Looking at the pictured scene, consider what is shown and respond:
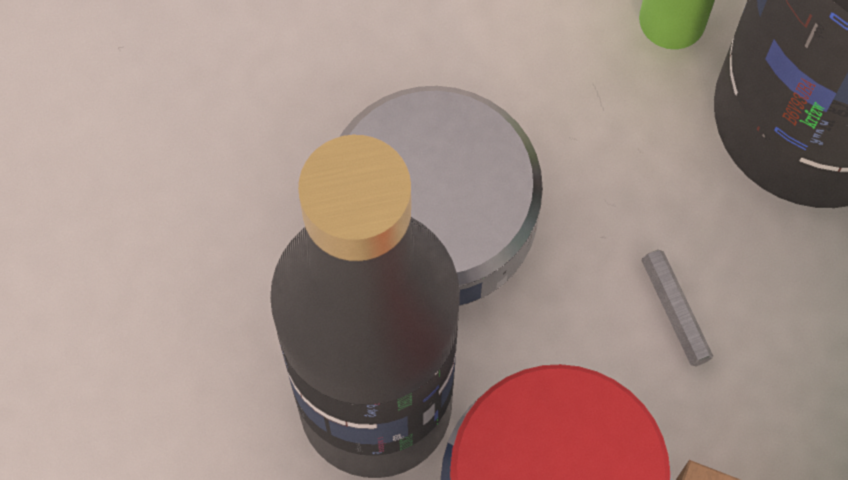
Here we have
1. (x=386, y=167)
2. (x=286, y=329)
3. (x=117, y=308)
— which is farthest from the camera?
(x=117, y=308)

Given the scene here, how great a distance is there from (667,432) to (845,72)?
16.2 centimetres

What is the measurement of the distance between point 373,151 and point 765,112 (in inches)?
9.55

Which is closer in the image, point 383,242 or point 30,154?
point 383,242

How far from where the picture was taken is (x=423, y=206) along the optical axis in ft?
2.186

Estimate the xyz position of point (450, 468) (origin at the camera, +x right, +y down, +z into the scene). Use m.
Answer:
(0.009, 0.075, 0.566)

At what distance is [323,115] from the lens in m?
0.717

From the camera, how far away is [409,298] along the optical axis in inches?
20.15

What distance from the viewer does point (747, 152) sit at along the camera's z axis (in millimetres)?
693

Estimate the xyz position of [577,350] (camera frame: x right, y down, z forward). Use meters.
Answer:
(0.061, 0.044, 0.683)

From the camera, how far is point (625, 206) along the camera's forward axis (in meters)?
0.704

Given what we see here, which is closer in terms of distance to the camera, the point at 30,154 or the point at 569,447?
the point at 569,447

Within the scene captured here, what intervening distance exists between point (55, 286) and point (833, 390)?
0.312 meters

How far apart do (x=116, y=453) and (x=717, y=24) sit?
30.6cm

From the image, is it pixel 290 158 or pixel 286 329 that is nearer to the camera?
pixel 286 329

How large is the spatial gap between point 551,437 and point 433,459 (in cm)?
12.4

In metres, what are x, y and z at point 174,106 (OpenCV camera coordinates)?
(-0.104, -0.056, 0.719)

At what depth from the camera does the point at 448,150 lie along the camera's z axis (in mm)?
674

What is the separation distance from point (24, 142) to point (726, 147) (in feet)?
0.950

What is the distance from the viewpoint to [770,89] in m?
0.640

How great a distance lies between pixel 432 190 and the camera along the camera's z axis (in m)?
0.669

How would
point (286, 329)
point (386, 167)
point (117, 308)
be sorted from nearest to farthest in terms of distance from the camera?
point (386, 167) < point (286, 329) < point (117, 308)

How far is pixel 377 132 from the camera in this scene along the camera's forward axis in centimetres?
67.7
